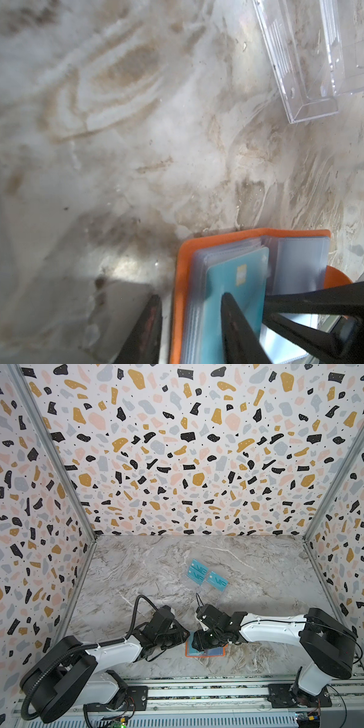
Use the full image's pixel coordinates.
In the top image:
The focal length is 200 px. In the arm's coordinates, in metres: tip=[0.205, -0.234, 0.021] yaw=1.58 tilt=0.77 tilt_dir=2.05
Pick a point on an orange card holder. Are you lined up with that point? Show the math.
Orange card holder: pixel (180, 267)
Spot straight below the gripper: (176, 299)
Error right in the image ≈ 0.004 m
Error up in the image ≈ 0.014 m
Image right, in the arm's axes = (cos(yaw), sin(yaw)) = (cos(1.58), sin(1.58)) = (-0.009, 1.000)
Image up, in the arm's axes = (-sin(yaw), cos(yaw)) = (-1.000, -0.009)
Move = error right × image right + error up × image up = 0.004 × (-0.009, 1.000) + 0.014 × (-1.000, -0.009) = (-0.014, 0.004) m
New position = tip + move = (0.205, -0.234) + (-0.014, 0.004) = (0.191, -0.230) m
Distance to move = √((-0.014)² + 0.004²) = 0.015 m
Lined up (within 0.02 m)? 0.015 < 0.02, so yes
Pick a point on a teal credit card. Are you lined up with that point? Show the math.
Teal credit card: pixel (234, 284)
Spot straight below the gripper: (176, 299)
Error right in the image ≈ 0.033 m
Error up in the image ≈ 0.000 m
Image right, in the arm's axes = (cos(yaw), sin(yaw)) = (cos(1.58), sin(1.58)) = (-0.009, 1.000)
Image up, in the arm's axes = (-sin(yaw), cos(yaw)) = (-1.000, -0.009)
Move = error right × image right + error up × image up = 0.033 × (-0.009, 1.000) + 0.000 × (-1.000, -0.009) = (0.000, 0.033) m
New position = tip + move = (0.205, -0.234) + (0.000, 0.033) = (0.205, -0.201) m
Distance to move = √(0.000² + 0.033²) = 0.033 m
Lined up (within 0.02 m)? 0.033 ≥ 0.02, so no
